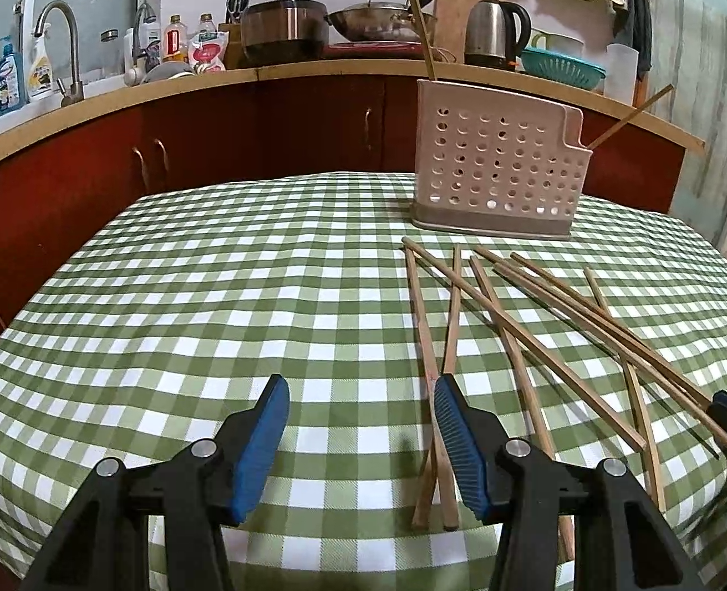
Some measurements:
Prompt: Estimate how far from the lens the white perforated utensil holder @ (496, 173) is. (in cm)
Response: The white perforated utensil holder @ (496, 173) sits about 29.4 cm away.

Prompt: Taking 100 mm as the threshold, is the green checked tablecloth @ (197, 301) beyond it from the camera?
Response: yes

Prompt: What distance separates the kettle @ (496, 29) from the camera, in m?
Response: I'd estimate 0.651 m.

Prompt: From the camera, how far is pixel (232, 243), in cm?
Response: About 30.8 cm from the camera.

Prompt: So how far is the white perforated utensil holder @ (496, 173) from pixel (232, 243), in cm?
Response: That's roughly 26.1 cm.

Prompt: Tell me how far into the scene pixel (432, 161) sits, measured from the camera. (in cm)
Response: It's 29.8 cm away.

